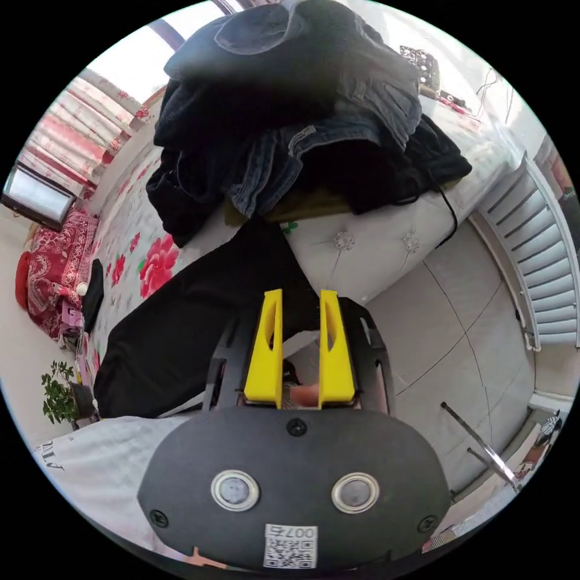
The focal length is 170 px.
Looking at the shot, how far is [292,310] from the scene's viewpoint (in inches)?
12.27

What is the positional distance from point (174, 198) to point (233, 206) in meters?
0.158

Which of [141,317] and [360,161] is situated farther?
[141,317]

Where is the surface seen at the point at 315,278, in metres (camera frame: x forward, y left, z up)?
(0.329, -0.045, 0.037)

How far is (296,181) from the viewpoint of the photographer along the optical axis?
0.340 metres

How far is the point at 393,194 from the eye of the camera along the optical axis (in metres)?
0.272

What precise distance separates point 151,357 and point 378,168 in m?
0.739

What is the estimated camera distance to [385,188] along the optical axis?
0.885 ft

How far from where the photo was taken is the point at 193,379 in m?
0.348

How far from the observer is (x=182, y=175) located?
0.810 ft

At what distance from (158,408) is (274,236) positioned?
2.027 feet

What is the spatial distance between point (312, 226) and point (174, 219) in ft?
1.210

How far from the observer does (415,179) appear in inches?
10.45

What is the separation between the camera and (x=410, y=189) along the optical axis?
0.269m

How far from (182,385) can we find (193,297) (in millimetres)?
233

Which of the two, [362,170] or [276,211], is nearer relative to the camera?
[362,170]

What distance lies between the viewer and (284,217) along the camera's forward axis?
1.180ft

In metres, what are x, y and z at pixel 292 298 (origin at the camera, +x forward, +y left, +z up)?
(0.319, -0.001, -0.002)

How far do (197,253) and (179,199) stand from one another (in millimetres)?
156

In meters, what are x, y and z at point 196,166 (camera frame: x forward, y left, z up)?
(0.240, 0.188, 0.254)
